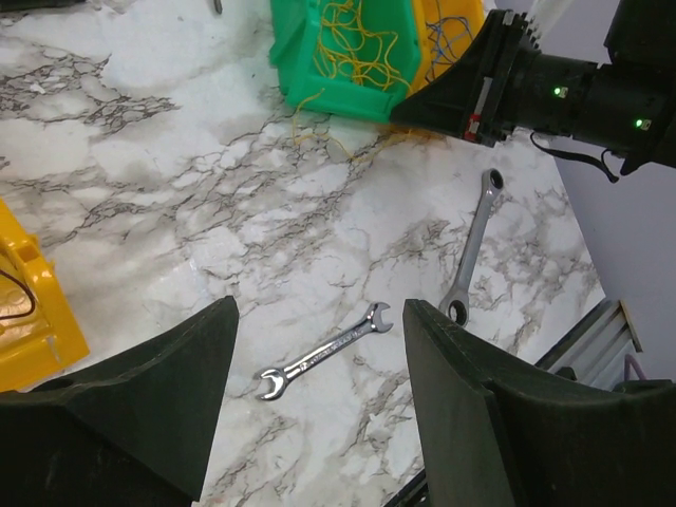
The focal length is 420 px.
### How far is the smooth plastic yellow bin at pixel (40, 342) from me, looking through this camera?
Approximately 21.4cm

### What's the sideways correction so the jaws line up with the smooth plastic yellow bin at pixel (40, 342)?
15.1cm to the left

